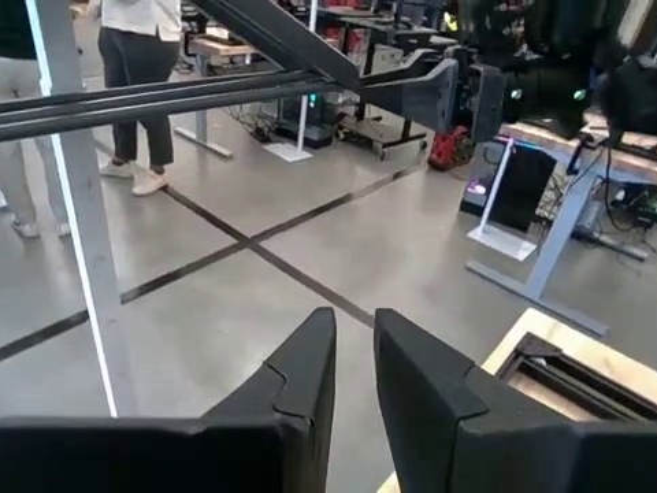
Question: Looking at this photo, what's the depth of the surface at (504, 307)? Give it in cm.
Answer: 217.1 cm.

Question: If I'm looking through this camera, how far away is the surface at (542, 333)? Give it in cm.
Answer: 77.5 cm.

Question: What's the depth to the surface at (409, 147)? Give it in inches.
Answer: 151.7 in.

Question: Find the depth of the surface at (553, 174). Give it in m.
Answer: 2.710 m.

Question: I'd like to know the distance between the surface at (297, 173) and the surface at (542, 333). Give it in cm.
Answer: 258.5 cm.

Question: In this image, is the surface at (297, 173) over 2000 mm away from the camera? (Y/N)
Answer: Y.

